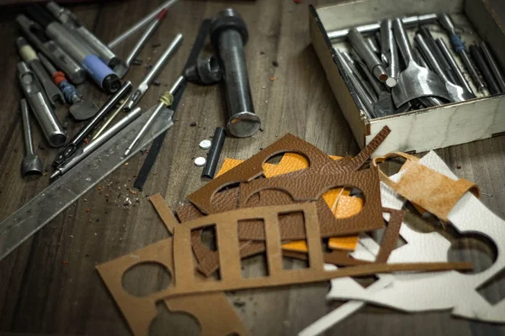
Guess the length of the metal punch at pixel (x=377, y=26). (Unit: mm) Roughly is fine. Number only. 106
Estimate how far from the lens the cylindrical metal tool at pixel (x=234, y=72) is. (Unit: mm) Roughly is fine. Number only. 841
